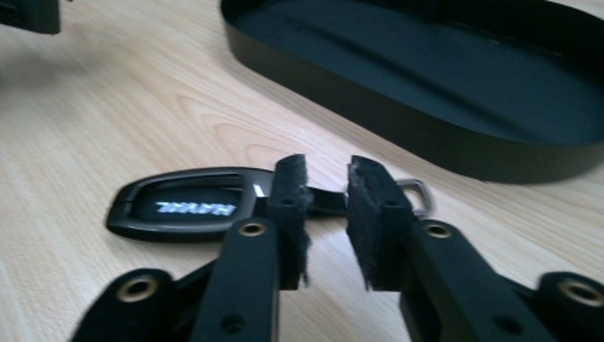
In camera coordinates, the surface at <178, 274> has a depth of 136 mm.
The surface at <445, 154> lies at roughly 158 mm from the camera.
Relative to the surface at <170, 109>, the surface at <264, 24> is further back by 63 mm.
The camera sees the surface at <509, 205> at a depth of 150 mm.
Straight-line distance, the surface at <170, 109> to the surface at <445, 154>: 174 mm.
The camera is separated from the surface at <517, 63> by 217 mm.
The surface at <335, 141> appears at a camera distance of 182 mm.
